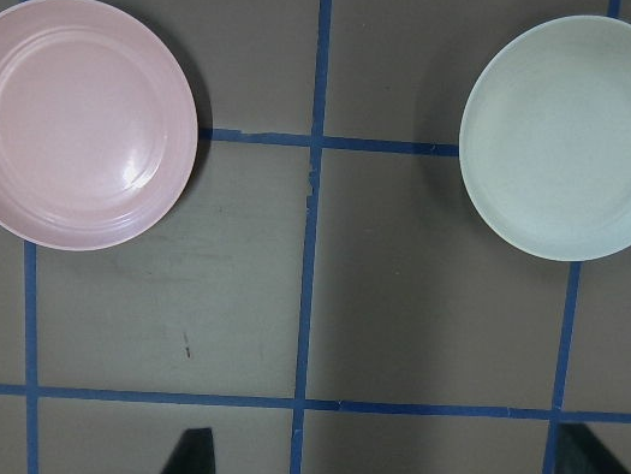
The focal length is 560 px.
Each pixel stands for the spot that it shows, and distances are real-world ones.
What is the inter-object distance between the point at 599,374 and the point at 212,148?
1.349 feet

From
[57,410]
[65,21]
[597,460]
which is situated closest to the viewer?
[597,460]

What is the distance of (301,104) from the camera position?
476 millimetres

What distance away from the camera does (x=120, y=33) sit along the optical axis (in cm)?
46.1

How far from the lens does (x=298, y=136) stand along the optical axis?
48.0cm

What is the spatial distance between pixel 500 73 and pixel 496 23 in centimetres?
4.8

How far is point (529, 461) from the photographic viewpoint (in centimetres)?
52.7

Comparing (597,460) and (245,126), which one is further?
(245,126)

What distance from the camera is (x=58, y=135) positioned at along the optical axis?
48.0 cm

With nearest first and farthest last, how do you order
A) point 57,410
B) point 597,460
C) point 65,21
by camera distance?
point 597,460
point 65,21
point 57,410

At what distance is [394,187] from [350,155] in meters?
0.048

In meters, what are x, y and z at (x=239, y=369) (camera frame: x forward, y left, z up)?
(0.513, 0.069, -0.122)

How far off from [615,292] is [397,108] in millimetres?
262

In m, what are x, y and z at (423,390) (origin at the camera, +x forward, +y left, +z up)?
(0.516, -0.101, -0.143)

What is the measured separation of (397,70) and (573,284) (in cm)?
25.0

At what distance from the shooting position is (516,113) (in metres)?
0.467

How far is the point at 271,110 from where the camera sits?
0.477 metres

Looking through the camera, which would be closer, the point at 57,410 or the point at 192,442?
the point at 192,442

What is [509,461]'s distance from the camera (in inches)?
20.75

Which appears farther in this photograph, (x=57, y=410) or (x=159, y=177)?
(x=57, y=410)

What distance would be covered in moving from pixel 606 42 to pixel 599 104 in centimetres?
5.0

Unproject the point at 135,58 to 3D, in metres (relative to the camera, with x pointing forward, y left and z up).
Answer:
(0.468, 0.149, 0.148)

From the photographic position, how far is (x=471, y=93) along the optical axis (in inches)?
17.51
